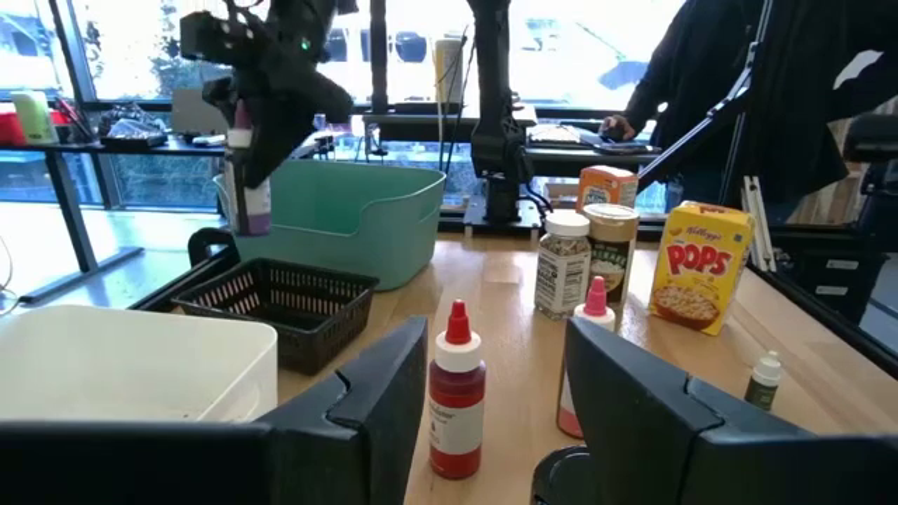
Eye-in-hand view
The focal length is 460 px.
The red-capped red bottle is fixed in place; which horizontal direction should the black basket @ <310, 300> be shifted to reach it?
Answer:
right
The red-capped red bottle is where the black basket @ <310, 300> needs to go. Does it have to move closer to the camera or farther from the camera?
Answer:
closer
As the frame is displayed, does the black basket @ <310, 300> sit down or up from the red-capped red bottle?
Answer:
up
